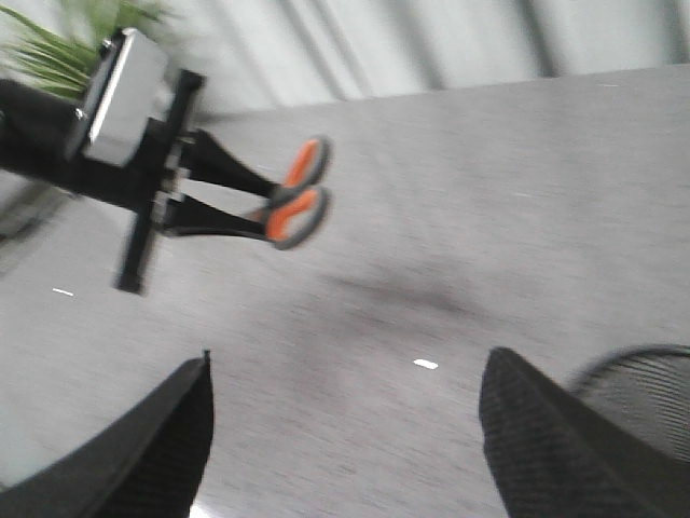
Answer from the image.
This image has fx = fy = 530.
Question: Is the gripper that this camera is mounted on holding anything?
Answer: No, nothing can be seen between the two dark fingers at the bottom of the photo.

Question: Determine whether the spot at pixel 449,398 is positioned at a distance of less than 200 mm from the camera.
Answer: no

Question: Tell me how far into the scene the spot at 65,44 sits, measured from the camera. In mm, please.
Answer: It's about 915 mm away.

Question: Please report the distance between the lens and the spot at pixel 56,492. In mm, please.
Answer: About 67 mm from the camera.

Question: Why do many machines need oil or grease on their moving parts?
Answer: It reduces friction, so the parts move smoothly and wear out more slowly.

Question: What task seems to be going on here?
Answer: Unclear; perhaps two grippers moving over a surface

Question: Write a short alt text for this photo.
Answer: A blurry wrist-camera view of a grey surface, with a black robot gripper with orange-and-grey tips at the upper left and a dark mesh object at the lower right.

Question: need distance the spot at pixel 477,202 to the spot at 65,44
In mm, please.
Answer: roughly 793 mm

